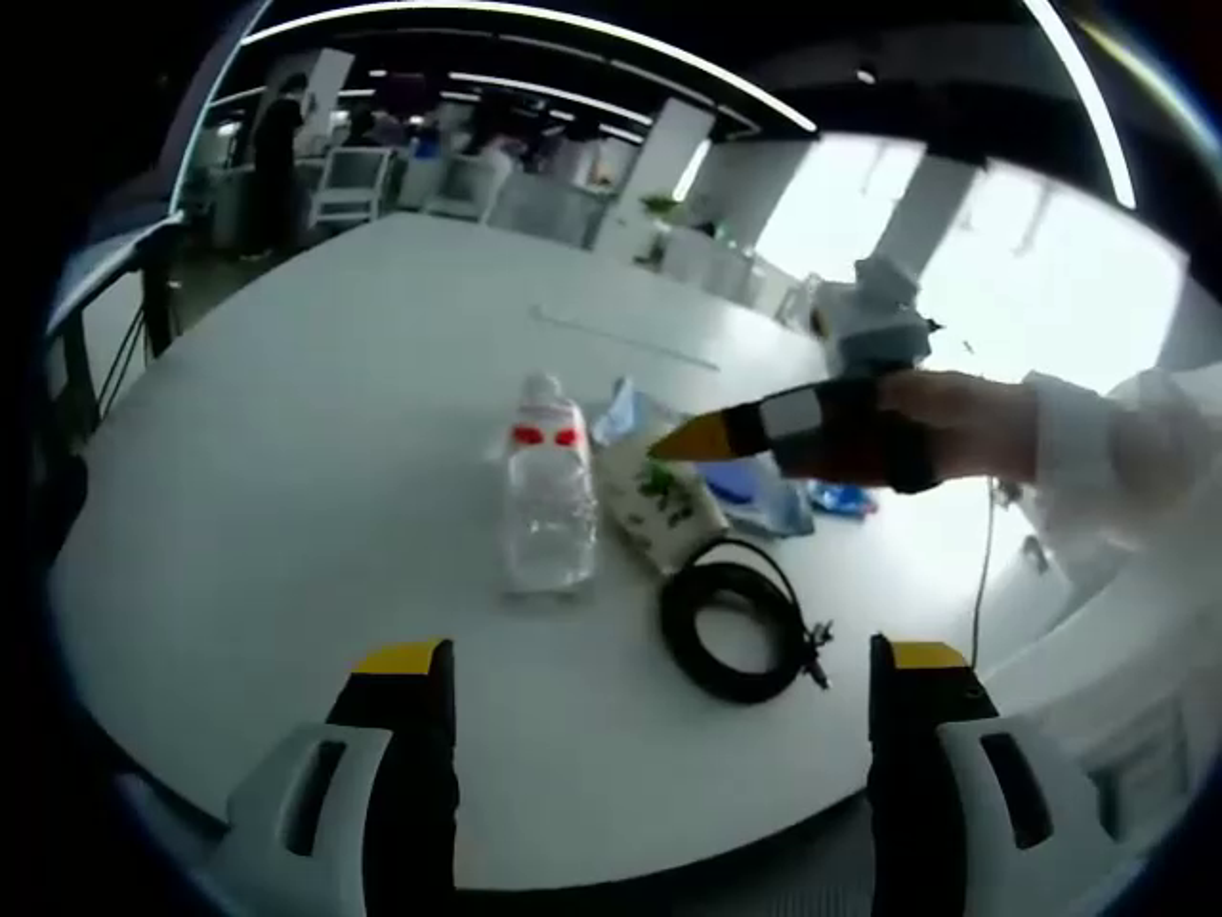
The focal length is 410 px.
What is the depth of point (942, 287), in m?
2.022
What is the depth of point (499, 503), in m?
0.252
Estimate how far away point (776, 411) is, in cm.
20.5
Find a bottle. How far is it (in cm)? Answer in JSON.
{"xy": [548, 482], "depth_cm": 22.2}
